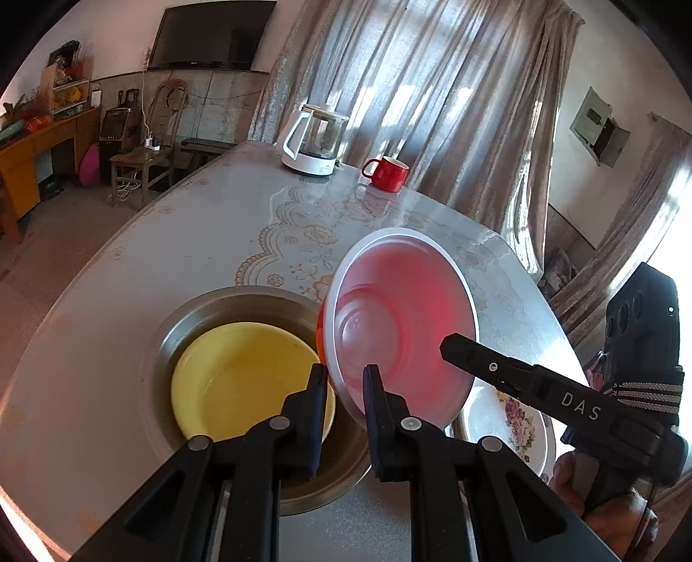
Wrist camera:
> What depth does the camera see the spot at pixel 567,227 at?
About 6.2 ft
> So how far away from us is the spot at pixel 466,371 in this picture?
About 0.5 ft
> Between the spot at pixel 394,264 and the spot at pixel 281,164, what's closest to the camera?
The spot at pixel 394,264
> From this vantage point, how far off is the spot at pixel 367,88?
About 4.2 ft
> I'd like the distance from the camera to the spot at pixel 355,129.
About 4.9 ft
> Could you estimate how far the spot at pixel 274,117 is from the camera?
About 4.8 ft
